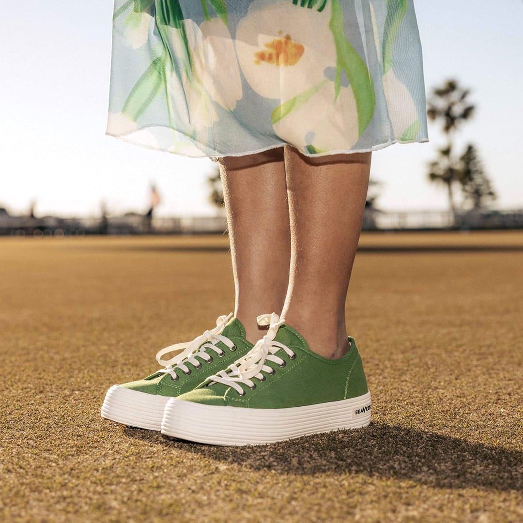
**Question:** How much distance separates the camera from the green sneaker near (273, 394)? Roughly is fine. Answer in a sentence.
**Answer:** Seen from the camera, the green sneaker near (273, 394) lies at a depth of 1.2m.

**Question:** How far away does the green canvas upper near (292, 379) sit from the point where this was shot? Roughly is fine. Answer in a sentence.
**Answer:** From where the picture was taken, the green canvas upper near (292, 379) is about 1.2m away.

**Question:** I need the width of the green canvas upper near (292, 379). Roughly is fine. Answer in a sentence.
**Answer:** The green canvas upper near (292, 379) has a width of 0.1m.

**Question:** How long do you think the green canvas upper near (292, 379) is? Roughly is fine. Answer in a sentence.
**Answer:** The real-world length of the green canvas upper near (292, 379) comes to approximately 0.2m.

